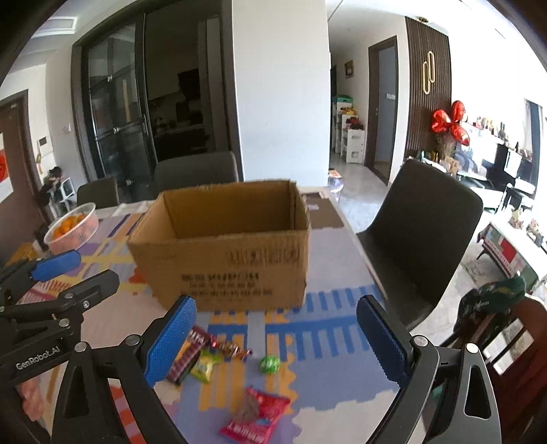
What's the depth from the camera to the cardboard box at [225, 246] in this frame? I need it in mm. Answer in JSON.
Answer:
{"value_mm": 224}
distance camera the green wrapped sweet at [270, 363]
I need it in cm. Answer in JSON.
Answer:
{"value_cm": 22.0}
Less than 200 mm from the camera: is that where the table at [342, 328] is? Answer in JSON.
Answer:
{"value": false}
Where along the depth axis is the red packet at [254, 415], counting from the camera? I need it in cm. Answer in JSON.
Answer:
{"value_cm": 17.0}
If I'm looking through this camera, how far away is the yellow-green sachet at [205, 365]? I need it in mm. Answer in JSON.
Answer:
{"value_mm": 223}
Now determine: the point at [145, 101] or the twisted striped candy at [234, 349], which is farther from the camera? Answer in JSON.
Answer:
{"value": "point at [145, 101]"}
